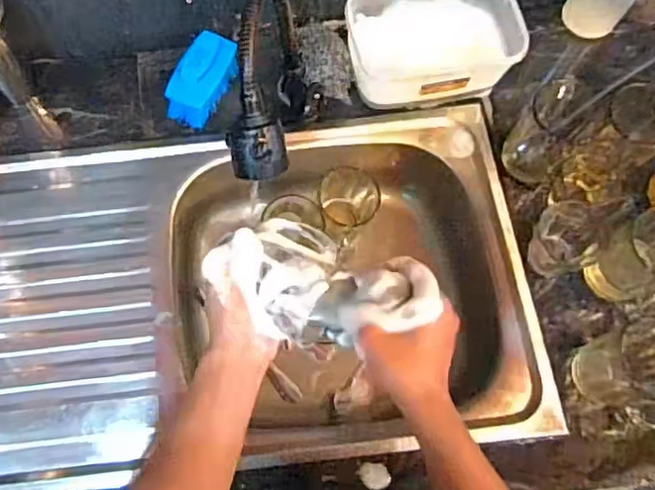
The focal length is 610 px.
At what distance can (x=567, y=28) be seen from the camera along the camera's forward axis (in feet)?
2.814

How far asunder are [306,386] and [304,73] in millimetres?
392

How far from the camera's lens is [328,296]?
0.571m

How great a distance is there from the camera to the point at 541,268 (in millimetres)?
726

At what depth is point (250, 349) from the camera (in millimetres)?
536

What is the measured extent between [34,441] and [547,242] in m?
0.614

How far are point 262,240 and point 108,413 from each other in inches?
10.77

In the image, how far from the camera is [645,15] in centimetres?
84.1

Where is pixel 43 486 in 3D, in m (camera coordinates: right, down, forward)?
(-0.296, 0.252, 0.602)

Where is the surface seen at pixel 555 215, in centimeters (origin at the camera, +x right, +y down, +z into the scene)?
(25.3, -3.3, 72.6)

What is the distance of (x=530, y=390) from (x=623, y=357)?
0.350 ft

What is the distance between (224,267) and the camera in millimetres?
533

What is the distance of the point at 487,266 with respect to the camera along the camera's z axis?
0.744 meters

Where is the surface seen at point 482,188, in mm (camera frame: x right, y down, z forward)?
(180, -67, 757)

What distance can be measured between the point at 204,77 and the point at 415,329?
41.1cm

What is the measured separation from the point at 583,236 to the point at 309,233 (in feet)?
1.067

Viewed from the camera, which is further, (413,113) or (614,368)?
(413,113)

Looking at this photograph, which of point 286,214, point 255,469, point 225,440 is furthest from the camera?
point 286,214

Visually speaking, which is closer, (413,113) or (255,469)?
(255,469)

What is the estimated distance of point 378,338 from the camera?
0.509 m

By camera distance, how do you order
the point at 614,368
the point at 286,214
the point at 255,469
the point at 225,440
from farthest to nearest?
the point at 286,214, the point at 614,368, the point at 255,469, the point at 225,440

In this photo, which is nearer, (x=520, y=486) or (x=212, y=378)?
(x=212, y=378)

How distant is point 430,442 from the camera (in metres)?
0.493
